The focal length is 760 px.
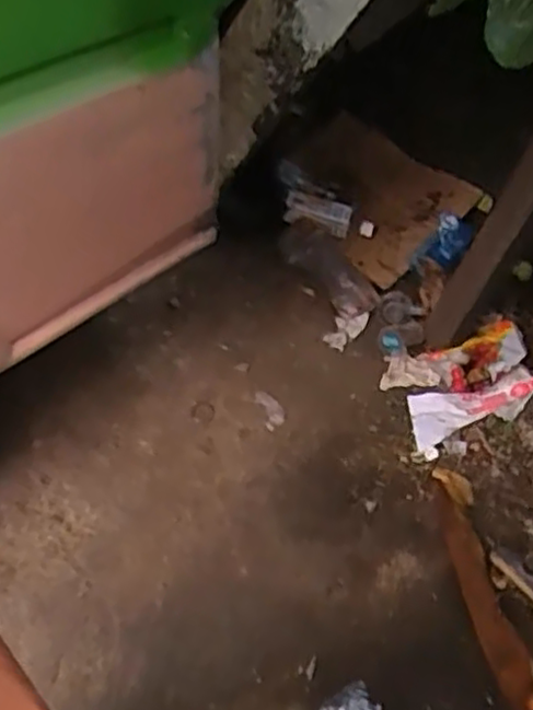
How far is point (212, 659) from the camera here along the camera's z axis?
3.956 feet

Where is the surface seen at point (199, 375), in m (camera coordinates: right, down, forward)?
(-0.133, 0.044, 1.515)

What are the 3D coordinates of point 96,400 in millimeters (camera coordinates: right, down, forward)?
(-325, 91, 1461)

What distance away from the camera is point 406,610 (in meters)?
1.22

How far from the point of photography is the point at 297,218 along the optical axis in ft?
5.40

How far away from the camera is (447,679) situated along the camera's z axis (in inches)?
45.47

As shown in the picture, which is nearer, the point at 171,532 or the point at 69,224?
the point at 69,224

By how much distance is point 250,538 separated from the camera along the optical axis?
51.76 inches

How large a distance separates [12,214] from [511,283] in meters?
1.01

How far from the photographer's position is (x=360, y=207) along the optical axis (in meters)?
1.74

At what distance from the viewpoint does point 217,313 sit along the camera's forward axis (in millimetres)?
1592

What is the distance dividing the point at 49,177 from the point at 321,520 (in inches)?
27.93

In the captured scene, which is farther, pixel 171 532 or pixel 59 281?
pixel 171 532

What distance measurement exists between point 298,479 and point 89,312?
469 mm

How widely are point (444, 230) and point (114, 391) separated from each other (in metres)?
0.74

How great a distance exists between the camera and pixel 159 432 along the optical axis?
1.42 meters

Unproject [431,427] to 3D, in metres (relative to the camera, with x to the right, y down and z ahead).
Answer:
(0.309, 0.137, 1.412)

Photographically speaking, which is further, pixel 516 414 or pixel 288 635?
pixel 516 414

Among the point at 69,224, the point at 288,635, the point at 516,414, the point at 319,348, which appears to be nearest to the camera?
the point at 69,224

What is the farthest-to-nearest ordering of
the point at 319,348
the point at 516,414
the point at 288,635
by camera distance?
the point at 319,348 > the point at 516,414 > the point at 288,635

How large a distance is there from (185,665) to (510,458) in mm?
664

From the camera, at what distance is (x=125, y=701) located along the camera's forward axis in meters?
1.18

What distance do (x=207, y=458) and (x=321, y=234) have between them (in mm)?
544
